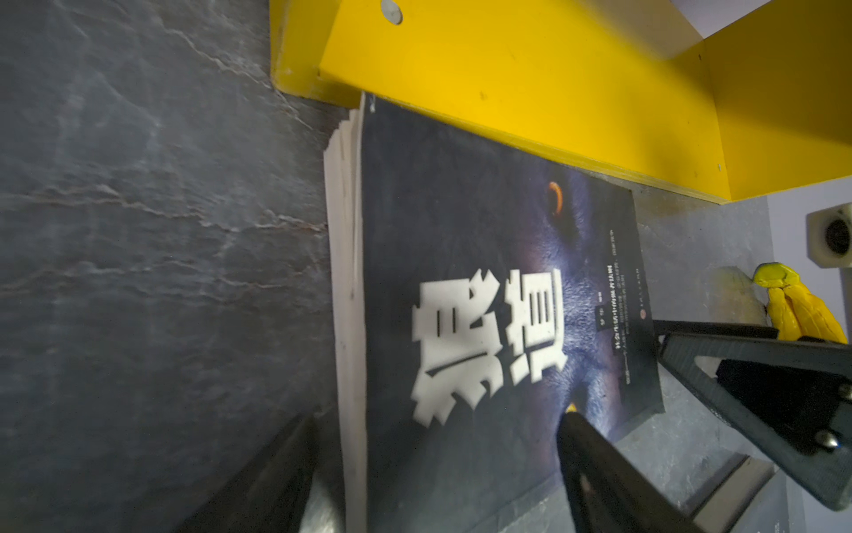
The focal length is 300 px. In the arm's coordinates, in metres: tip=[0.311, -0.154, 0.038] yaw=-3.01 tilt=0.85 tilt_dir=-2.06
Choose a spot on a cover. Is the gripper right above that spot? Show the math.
Cover: at (460, 276)
Going straight down, the gripper lands at: (420, 431)
Offset right in the image ≈ 0.014 m
Offset up in the image ≈ 0.048 m
Image right, in the arm's axes = (cos(yaw), sin(yaw)) = (cos(-3.01), sin(-3.01)) = (-0.991, -0.131)
Image up, in the arm's axes = (-sin(yaw), cos(yaw)) = (0.131, -0.991)
Move = offset right × image right + offset up × image up = 0.014 × (-0.991, -0.131) + 0.048 × (0.131, -0.991) = (-0.008, -0.049) m
New position = tip + move = (0.311, -0.154) + (-0.008, -0.049) = (0.303, -0.203) m
Distance to move = √((-0.008)² + (-0.049)²) = 0.050 m
Lined up (within 0.02 m)? 0.050 ≥ 0.02, so no
